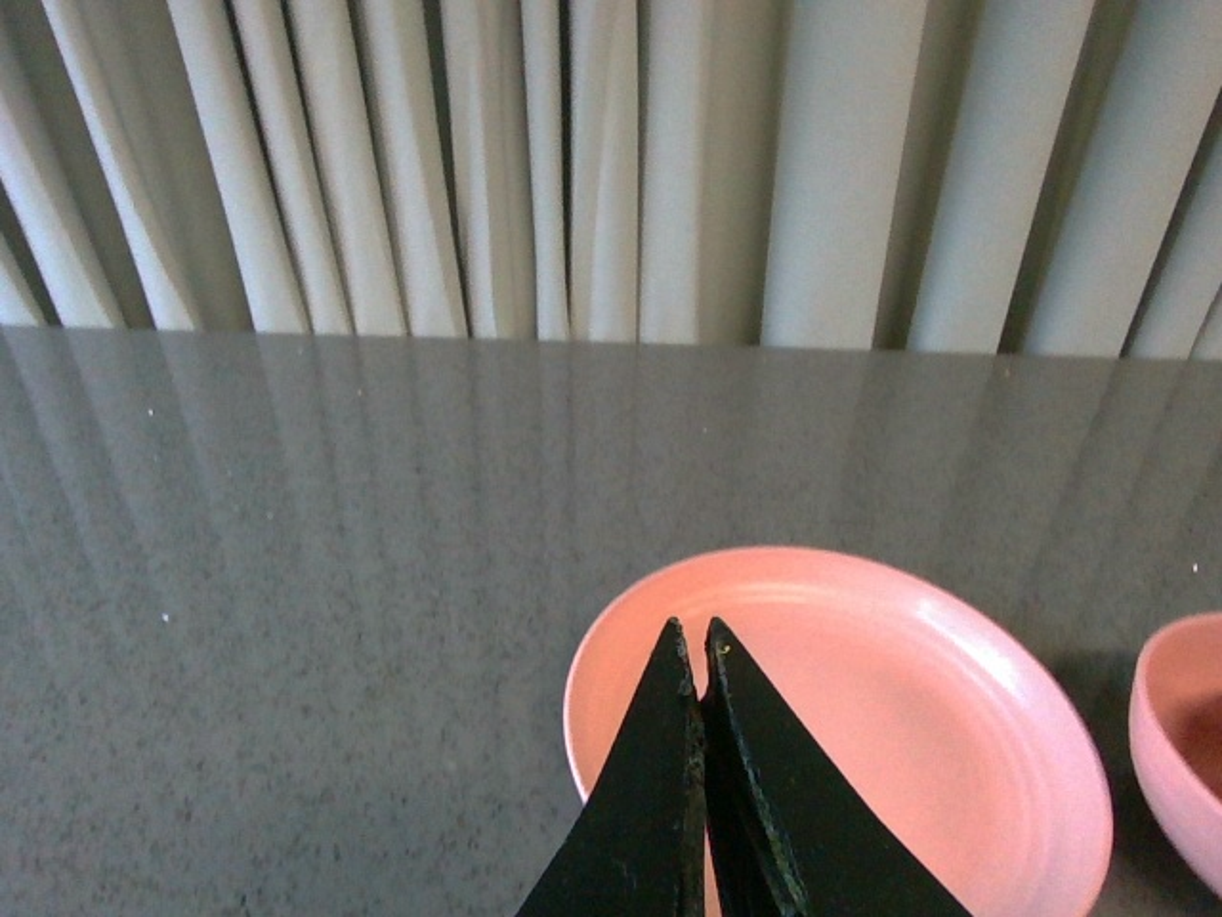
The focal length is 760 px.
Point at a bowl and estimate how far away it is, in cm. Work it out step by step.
Location: (1177, 682)
Edge pixels: (1176, 621), (1176, 849)
Size in pixels = 849 − 621 = 228 px
Real size ≈ 8.3 cm
Depth = focal length × real size / size in pixels = 760 × 8.3 / 228 = 27.7 cm
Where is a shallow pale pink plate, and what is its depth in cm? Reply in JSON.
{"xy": [948, 726], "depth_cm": 30.7}
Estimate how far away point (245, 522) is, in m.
0.434
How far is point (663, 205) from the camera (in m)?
0.600
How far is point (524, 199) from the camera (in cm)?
61.4
